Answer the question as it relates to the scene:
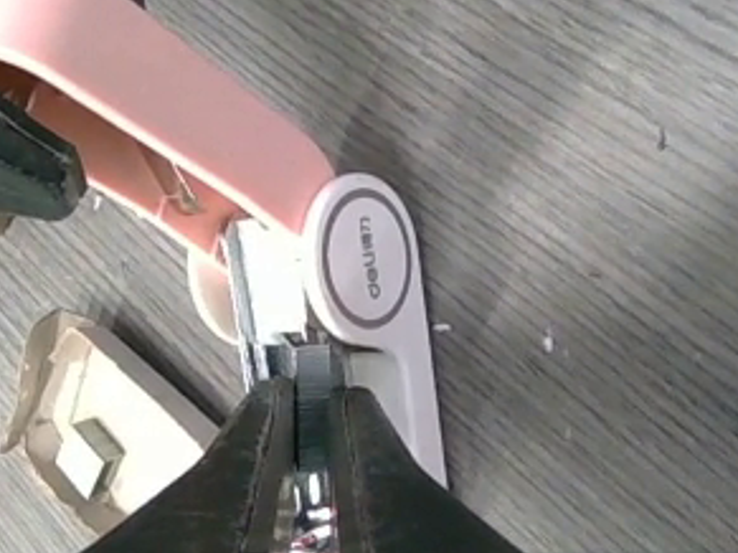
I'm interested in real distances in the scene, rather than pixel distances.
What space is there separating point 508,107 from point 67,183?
0.065 m

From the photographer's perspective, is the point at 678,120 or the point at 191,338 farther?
the point at 191,338

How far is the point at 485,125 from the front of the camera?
0.151 meters

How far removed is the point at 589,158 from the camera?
142 mm

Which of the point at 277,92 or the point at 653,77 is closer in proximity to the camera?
the point at 653,77

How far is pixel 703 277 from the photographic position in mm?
135

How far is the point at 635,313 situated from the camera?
14.2 centimetres

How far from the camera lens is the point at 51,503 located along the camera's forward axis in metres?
0.233

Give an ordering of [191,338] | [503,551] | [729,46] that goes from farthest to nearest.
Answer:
[191,338]
[729,46]
[503,551]

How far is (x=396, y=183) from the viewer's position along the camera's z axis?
162 mm

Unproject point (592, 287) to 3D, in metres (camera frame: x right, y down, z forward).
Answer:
(0.032, 0.002, 0.145)

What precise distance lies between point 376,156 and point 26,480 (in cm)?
13.2

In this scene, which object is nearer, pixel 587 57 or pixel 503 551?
pixel 503 551

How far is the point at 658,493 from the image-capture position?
0.471 ft

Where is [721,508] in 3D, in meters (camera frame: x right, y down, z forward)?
(0.048, 0.032, 0.138)

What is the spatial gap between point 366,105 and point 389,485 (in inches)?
3.12

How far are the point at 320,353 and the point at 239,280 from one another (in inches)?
0.69

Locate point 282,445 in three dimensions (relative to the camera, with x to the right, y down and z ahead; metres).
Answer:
(-0.011, 0.022, 0.128)

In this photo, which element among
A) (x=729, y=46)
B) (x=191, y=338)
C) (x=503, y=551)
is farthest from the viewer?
(x=191, y=338)

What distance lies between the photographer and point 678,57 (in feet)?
0.436

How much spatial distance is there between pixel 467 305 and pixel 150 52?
6.4 centimetres

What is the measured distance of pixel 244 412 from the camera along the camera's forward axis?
12.9 centimetres
